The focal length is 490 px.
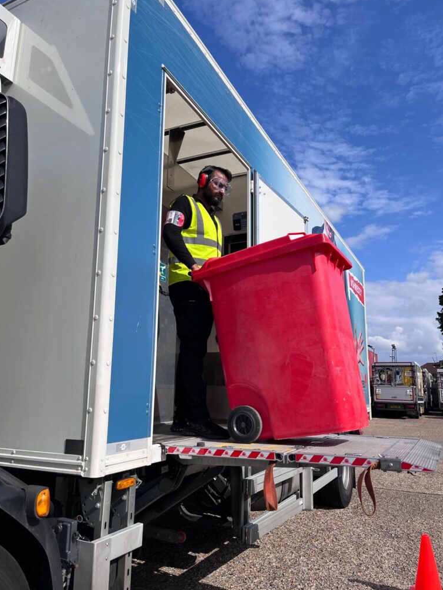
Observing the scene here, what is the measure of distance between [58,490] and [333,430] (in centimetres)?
132

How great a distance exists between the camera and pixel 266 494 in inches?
85.2

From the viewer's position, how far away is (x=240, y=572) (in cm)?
337

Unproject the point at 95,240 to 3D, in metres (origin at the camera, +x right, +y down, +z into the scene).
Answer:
(-0.56, -0.24, 2.17)

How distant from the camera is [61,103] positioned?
7.91 feet

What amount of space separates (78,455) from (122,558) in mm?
532

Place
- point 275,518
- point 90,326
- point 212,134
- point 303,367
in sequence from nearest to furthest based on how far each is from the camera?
1. point 90,326
2. point 303,367
3. point 275,518
4. point 212,134

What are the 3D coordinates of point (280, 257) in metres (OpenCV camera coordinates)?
(0.32, -0.21, 2.66)

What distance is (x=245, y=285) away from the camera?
9.00ft

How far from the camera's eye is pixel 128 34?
2.39m

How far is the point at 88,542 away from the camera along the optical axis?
1986mm

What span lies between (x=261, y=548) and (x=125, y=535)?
2.13 metres

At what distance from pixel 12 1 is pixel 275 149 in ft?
8.18

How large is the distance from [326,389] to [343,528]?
2.71 meters

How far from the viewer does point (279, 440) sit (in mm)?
2632

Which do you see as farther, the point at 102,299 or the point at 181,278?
the point at 181,278

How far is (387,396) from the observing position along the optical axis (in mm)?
21859

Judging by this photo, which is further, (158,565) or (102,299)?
(158,565)

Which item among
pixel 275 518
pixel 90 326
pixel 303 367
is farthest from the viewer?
pixel 275 518

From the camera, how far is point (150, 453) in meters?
2.33

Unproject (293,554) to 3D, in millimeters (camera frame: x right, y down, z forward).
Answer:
(550, 1985, 3738)

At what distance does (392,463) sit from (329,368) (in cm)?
60

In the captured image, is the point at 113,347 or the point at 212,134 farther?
the point at 212,134
